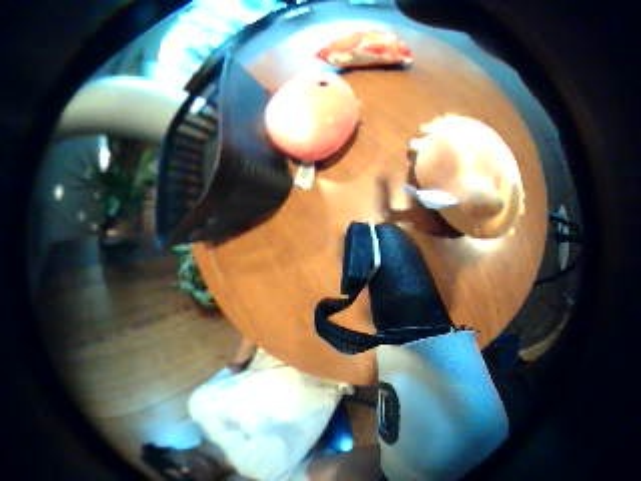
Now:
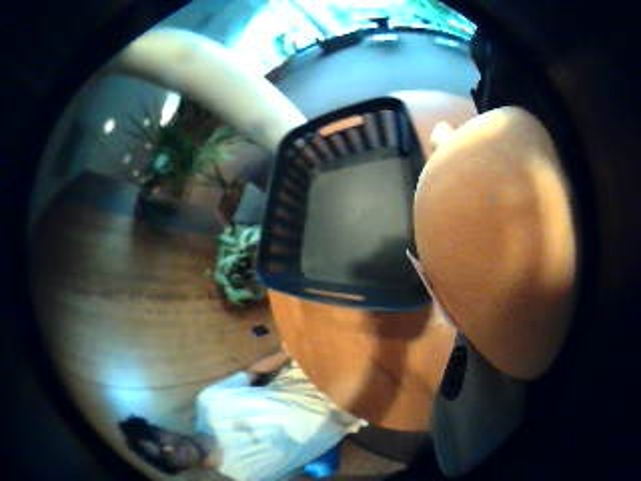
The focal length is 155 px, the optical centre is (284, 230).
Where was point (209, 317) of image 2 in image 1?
[189, 327]
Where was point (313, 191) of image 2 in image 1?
[207, 162]
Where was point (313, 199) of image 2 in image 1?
[207, 168]
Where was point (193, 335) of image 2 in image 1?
[180, 347]
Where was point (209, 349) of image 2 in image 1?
[198, 355]
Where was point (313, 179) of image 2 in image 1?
[206, 152]
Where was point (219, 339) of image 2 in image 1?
[205, 342]
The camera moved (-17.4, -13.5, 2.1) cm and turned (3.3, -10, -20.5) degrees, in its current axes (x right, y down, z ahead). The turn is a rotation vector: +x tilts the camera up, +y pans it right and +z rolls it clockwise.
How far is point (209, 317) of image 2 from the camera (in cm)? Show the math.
Same point in image 1: (189, 327)
Lens distortion: too large to triangulate
Depth by eye: about 93.3 cm
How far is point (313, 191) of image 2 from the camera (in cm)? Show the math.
Same point in image 1: (207, 162)
Lens distortion: too large to triangulate
Depth by eye: about 47.0 cm
